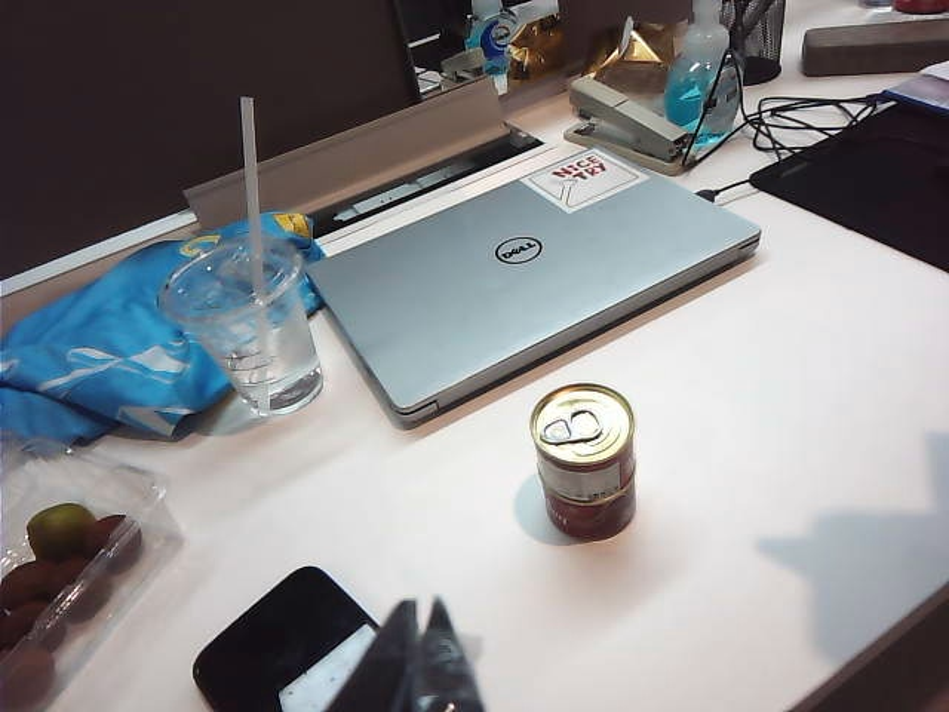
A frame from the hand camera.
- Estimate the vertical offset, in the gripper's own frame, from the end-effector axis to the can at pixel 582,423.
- Down 12.2 cm
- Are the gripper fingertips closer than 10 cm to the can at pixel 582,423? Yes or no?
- No
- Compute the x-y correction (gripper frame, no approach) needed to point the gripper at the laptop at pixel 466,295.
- Left 1.2 cm and down 13.7 cm
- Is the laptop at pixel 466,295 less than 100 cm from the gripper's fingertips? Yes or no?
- Yes
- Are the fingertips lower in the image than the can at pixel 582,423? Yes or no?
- Yes
